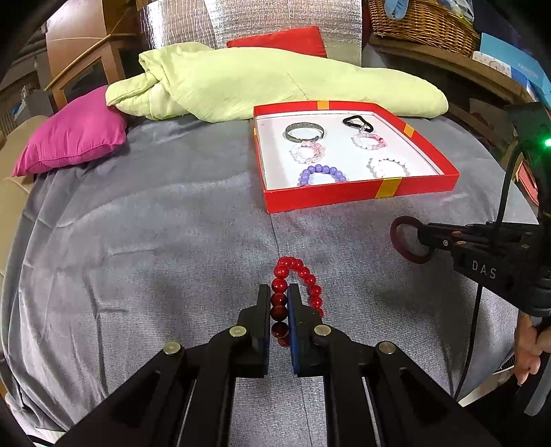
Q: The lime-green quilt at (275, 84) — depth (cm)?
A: About 35.0 cm.
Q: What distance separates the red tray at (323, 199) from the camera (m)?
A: Estimated at 0.208 m.
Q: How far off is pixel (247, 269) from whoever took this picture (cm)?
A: I'd estimate 17.9 cm.
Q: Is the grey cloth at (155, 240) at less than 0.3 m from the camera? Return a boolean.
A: true
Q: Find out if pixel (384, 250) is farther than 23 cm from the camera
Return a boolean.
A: false
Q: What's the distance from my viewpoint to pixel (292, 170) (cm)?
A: The depth is 25.4 cm.
